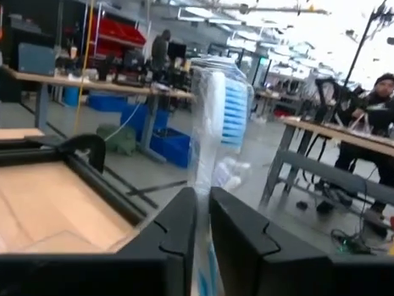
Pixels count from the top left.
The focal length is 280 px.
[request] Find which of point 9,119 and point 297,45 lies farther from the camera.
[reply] Point 297,45 is the more distant one.
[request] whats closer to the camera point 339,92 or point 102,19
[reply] Point 339,92, I think.
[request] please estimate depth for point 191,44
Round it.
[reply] Close to 5.4 meters.
